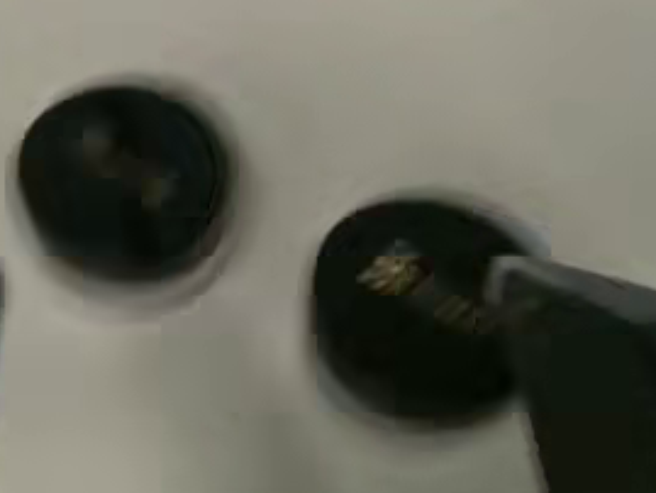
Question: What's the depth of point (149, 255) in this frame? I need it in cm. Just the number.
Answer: 20.6

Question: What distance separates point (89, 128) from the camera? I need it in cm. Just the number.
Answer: 21.9

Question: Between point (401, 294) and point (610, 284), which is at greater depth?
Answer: point (401, 294)

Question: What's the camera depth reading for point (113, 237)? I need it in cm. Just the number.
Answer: 20.6

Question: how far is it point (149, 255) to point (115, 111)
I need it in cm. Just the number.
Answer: 4.0

